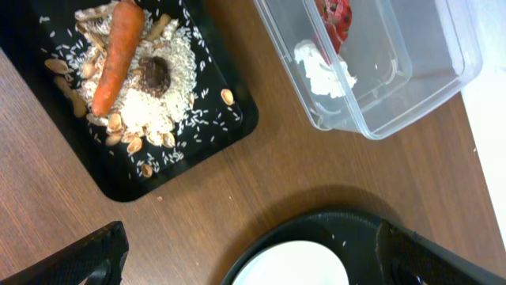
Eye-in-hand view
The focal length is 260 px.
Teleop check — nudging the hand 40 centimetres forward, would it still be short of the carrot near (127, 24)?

Nope.

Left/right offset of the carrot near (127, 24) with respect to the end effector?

About 5.0 inches left, I think.

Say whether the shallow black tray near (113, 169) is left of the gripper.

Yep.

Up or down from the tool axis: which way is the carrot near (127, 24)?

In the gripper's frame, the vertical direction toward the carrot near (127, 24) is up.

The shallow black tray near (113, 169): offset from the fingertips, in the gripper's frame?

It's 6.3 inches left, 3.3 inches down and 7.0 inches forward in the gripper's frame.

